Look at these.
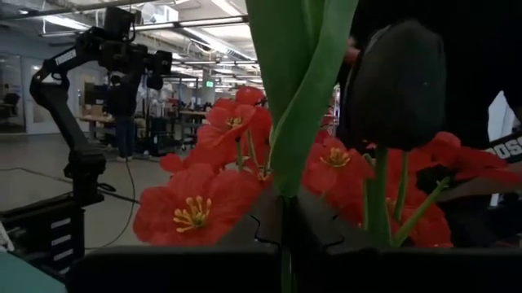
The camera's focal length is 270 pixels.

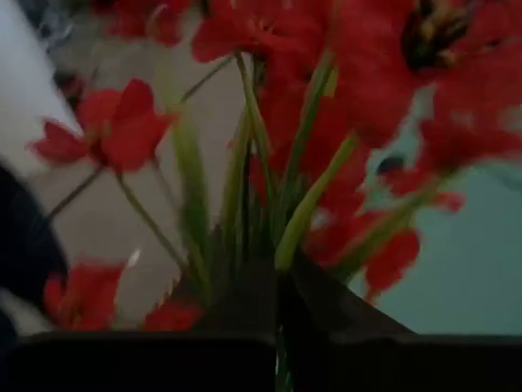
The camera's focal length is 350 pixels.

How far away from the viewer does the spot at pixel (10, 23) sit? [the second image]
199.3 cm, roughly.
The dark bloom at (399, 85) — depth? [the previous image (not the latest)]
Approximately 9.0 cm.
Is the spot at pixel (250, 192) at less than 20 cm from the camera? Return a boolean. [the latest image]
true
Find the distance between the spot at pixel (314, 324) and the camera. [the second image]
About 6.4 cm.
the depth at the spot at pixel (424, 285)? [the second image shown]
Roughly 41.4 cm from the viewpoint.
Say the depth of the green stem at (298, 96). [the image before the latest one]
Looks like 8.0 cm.
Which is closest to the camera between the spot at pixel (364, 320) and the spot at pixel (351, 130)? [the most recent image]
The nearer one is the spot at pixel (364, 320).
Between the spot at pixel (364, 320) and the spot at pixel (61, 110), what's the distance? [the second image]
roughly 280.1 cm
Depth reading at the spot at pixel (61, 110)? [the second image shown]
240.3 cm or so.
